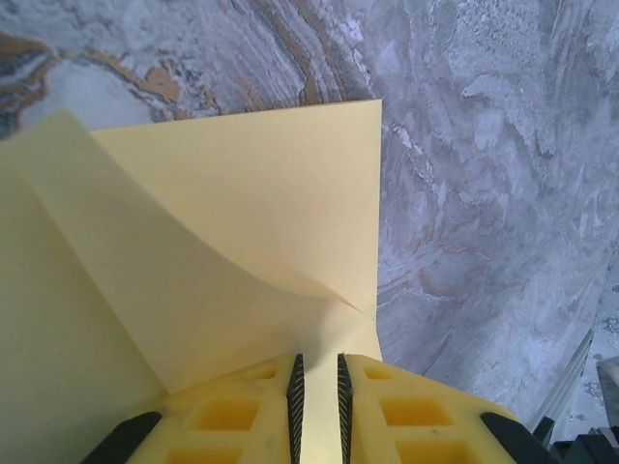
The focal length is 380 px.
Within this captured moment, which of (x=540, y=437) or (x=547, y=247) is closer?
(x=547, y=247)

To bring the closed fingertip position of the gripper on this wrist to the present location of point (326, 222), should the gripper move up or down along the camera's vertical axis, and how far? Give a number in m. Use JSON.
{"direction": "up", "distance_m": 0.037}

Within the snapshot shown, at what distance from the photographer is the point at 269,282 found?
82 mm

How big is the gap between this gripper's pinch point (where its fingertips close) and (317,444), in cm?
3.0

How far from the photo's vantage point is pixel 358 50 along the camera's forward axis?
3.35 inches

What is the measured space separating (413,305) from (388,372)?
5.9cm

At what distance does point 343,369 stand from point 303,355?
1.9 cm

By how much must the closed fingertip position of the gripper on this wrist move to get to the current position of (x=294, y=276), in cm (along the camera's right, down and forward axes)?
(-0.6, -2.5, -0.6)

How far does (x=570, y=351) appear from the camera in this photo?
1.454ft

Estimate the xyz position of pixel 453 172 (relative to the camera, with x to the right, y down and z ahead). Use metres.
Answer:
(0.048, -0.021, 0.130)

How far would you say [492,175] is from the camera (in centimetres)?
15.5

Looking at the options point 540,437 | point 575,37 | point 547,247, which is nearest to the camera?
point 575,37

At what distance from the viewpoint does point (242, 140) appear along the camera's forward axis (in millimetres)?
69

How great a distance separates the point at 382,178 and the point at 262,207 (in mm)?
40

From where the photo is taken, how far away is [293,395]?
0.07 meters

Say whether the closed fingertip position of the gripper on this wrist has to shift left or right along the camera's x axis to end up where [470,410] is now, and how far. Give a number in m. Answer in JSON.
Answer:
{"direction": "right", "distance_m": 0.025}

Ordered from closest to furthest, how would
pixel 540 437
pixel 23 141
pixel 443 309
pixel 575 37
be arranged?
pixel 23 141
pixel 443 309
pixel 575 37
pixel 540 437

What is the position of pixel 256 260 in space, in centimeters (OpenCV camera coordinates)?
(-1.2, 0.6, 7.8)

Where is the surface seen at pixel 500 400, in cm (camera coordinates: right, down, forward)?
(12.8, 11.5, 25.8)

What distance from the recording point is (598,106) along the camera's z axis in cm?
25.4

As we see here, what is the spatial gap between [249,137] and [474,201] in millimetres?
108

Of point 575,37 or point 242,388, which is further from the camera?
point 575,37

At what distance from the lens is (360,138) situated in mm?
91

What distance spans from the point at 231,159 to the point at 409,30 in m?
0.06

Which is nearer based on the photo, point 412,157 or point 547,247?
point 412,157

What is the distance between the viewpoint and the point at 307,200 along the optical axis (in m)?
0.08
